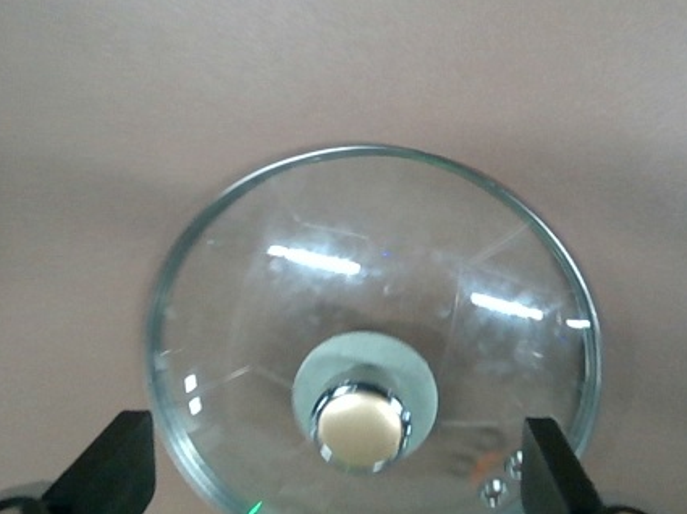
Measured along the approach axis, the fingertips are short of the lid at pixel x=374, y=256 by 0.16 m.
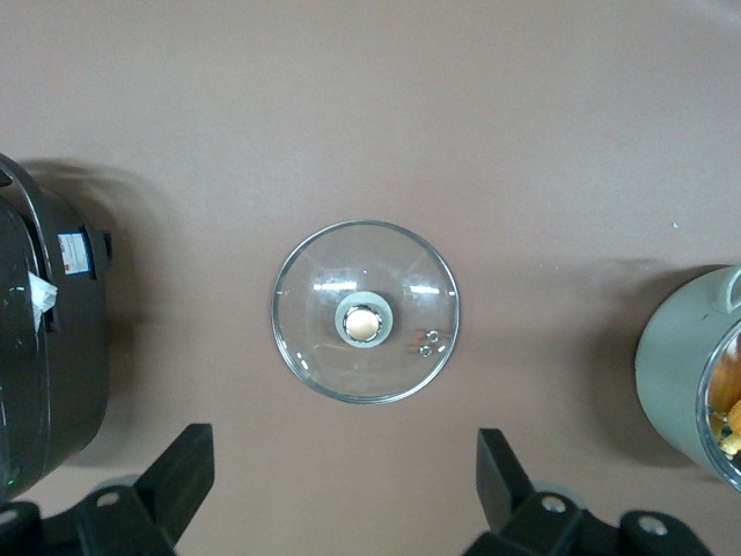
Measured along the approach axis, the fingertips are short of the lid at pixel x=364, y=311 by 0.36 m.
